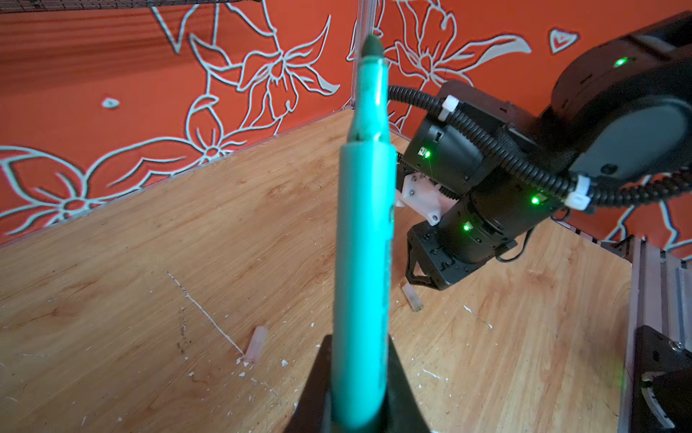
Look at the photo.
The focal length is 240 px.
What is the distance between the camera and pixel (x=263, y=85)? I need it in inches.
21.7 inches
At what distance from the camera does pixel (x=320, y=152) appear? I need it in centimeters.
57.4 centimeters
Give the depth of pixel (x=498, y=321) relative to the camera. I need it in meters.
0.340 meters
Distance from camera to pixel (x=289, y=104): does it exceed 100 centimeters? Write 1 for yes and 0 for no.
0
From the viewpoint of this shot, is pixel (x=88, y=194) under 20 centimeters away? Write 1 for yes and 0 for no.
0
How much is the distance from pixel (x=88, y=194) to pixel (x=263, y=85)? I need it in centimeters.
37.3 centimeters
